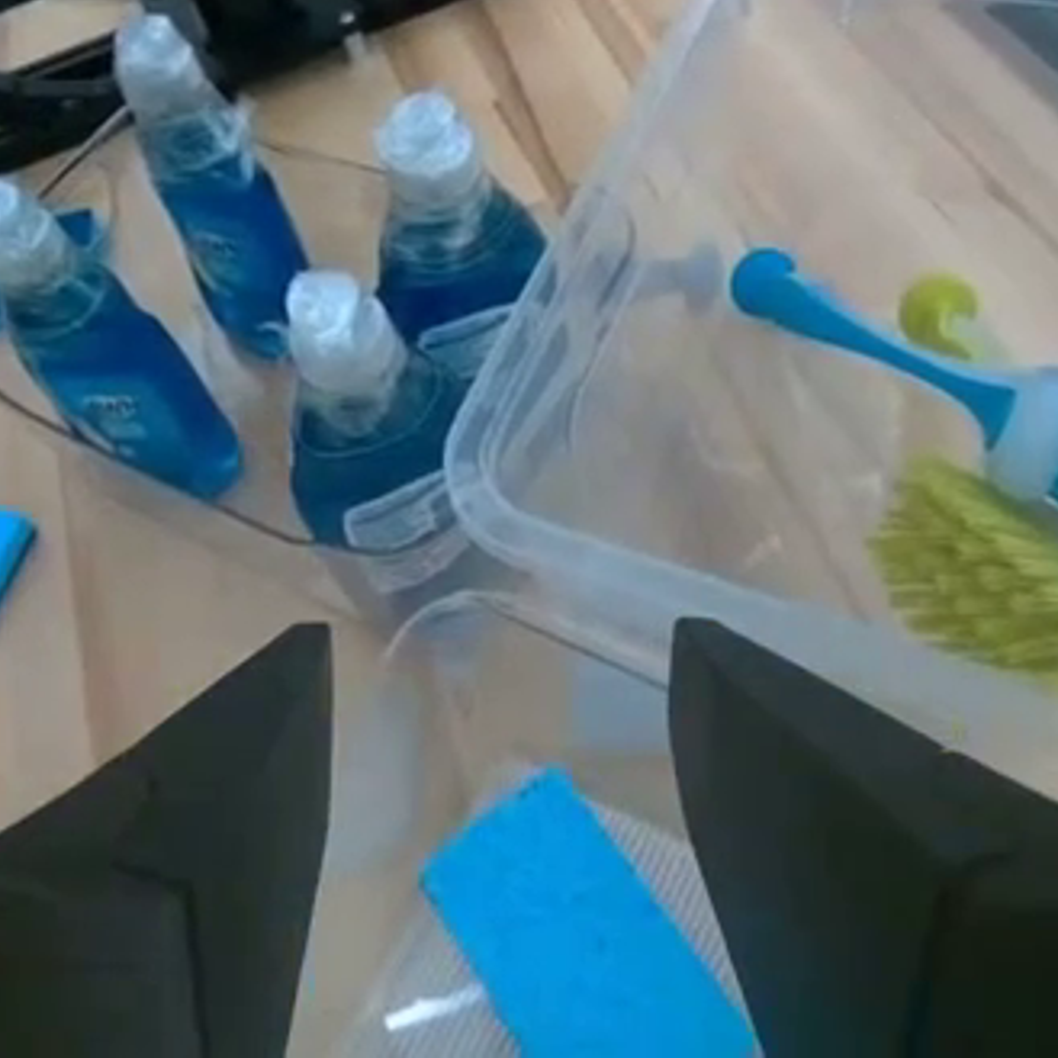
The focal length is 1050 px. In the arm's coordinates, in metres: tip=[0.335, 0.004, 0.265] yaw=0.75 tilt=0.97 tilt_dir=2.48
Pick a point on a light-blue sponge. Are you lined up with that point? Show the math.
Light-blue sponge: pixel (599, 982)
Going straight down, the gripper lands at: (638, 1008)
Offset right in the image ≈ -0.010 m
Offset up in the image ≈ 0.008 m
Image right, in the arm's axes = (cos(yaw), sin(yaw)) = (cos(0.75), sin(0.75)) = (0.732, 0.682)
Image up, in the arm's axes = (-sin(yaw), cos(yaw)) = (-0.682, 0.732)
Move = offset right × image right + offset up × image up = -0.010 × (0.732, 0.682) + 0.008 × (-0.682, 0.732) = (-0.013, -0.001) m
Goal = tip + move = (0.335, 0.004) + (-0.013, -0.001) = (0.322, 0.003) m
Distance to move = √((-0.013)² + (-0.001)²) = 0.013 m
Lined up (within 0.02 m)? 0.013 < 0.02, so yes
